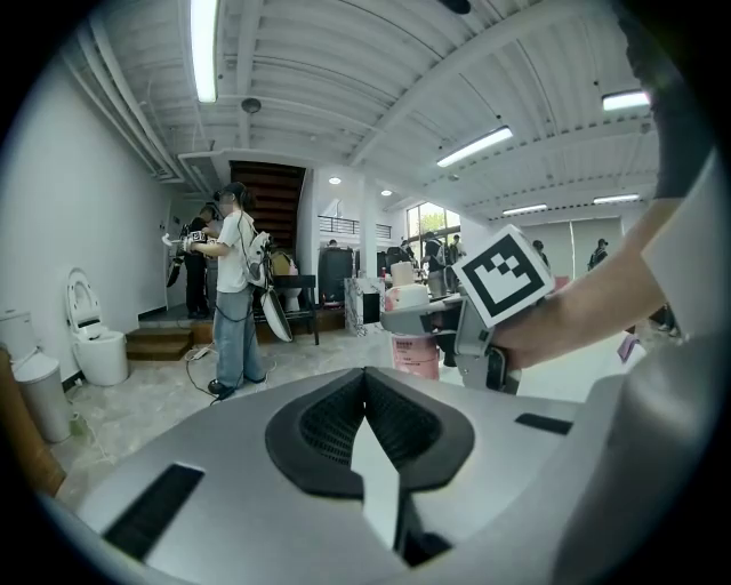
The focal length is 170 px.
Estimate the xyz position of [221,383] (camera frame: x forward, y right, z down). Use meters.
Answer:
(1.035, -1.169, 0.745)

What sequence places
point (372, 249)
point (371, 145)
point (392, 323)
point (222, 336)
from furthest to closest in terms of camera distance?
point (372, 249), point (371, 145), point (222, 336), point (392, 323)

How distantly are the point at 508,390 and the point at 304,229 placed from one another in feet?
11.296

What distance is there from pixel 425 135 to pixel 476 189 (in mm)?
2342

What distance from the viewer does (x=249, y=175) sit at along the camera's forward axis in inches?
91.70

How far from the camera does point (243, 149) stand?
170.7 centimetres

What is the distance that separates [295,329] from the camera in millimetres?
2375

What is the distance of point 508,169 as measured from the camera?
7.973ft

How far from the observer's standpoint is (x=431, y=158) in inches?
99.91

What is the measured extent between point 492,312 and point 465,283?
0.035 meters

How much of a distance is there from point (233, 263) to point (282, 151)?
2.144 m

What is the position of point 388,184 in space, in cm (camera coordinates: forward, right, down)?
(314.4, 44.5, -215.0)

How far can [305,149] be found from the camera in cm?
216.0

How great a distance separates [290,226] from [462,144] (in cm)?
369.2

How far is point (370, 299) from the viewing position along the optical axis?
7.887 ft

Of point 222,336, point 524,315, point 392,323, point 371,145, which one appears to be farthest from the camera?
point 371,145

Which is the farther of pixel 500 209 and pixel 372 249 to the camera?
pixel 500 209

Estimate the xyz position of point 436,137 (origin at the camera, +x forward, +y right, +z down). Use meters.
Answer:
(2.003, 1.068, -2.341)

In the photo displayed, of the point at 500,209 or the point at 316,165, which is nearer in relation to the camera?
the point at 316,165

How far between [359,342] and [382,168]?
320.1cm

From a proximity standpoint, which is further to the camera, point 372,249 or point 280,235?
point 280,235

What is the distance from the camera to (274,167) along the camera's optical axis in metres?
2.357

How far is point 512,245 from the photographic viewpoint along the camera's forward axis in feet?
0.385
